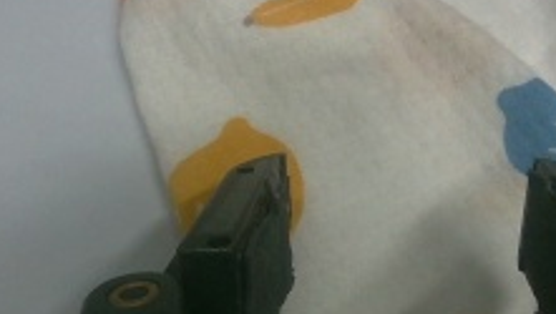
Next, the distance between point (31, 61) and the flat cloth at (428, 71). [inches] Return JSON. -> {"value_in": 3.5}
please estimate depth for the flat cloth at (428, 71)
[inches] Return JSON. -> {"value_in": 5.1}
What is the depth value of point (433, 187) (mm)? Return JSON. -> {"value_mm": 119}
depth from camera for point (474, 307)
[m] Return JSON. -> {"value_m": 0.106}
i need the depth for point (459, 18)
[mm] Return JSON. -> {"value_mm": 132}
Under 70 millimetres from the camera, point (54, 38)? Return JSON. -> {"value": false}
